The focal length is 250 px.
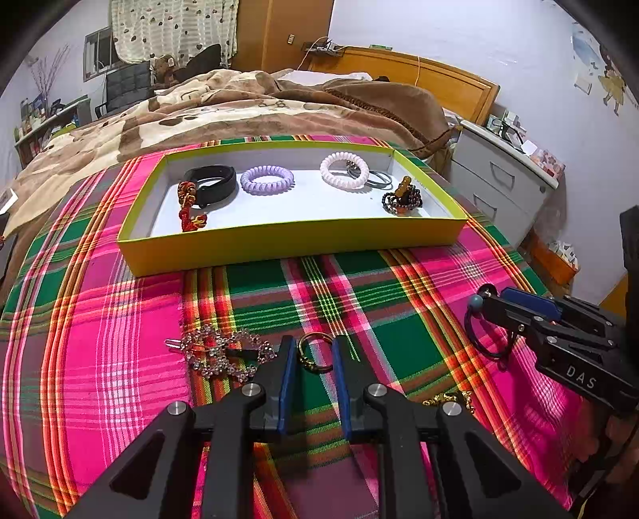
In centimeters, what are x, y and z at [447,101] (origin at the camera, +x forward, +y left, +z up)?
(87.1, -66.8, 90.5)

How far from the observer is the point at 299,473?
0.087 metres

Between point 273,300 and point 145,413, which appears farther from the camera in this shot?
point 273,300

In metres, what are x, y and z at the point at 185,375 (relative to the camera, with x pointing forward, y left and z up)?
(0.109, 0.069, -0.051)

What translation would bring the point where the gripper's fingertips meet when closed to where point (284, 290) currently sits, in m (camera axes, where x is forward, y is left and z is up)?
(0.023, 0.020, 0.028)

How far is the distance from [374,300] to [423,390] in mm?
67

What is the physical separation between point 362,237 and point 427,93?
2.880ft

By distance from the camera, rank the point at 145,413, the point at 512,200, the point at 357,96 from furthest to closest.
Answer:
the point at 357,96
the point at 512,200
the point at 145,413

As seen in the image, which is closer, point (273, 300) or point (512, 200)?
point (273, 300)

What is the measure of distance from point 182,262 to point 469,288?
0.222m

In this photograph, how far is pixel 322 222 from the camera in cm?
15.3

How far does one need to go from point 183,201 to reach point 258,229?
0.091 metres

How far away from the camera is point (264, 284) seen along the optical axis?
0.154 metres

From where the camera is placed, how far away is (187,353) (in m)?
0.114

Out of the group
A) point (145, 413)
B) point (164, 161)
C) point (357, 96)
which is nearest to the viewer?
point (145, 413)

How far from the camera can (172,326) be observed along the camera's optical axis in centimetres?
12.6

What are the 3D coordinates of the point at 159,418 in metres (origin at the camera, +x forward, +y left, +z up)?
(0.056, 0.049, -0.044)

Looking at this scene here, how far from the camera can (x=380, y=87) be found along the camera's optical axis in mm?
708

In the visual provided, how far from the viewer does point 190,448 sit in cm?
5.5

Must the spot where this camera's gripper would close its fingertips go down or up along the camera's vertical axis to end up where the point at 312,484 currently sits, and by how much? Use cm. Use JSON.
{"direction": "down", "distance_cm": 6.0}

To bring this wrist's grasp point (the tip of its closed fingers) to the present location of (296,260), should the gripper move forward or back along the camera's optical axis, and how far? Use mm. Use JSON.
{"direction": "forward", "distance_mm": 41}

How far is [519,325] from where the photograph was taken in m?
0.120

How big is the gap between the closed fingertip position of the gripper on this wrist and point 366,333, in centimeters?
3.2

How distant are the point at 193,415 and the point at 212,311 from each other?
0.259 feet

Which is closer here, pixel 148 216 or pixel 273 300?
pixel 273 300

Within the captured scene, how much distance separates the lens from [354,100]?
769 mm

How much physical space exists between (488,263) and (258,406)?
0.797ft
